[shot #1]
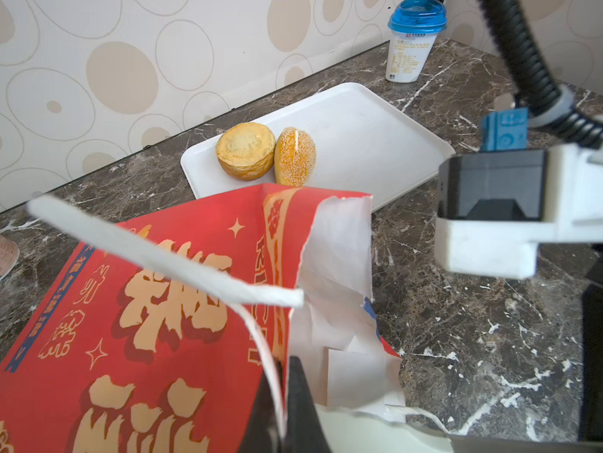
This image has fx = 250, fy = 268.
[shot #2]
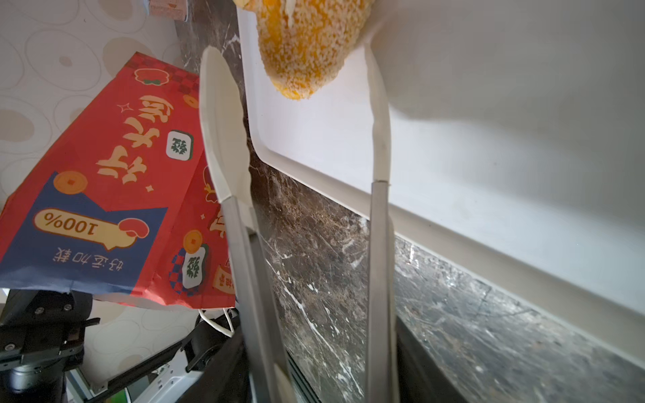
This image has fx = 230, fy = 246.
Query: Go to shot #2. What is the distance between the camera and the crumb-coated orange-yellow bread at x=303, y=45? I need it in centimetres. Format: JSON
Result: {"value_cm": 11.1}
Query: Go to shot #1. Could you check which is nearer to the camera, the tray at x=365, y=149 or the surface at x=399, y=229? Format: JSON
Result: {"value": "surface at x=399, y=229"}
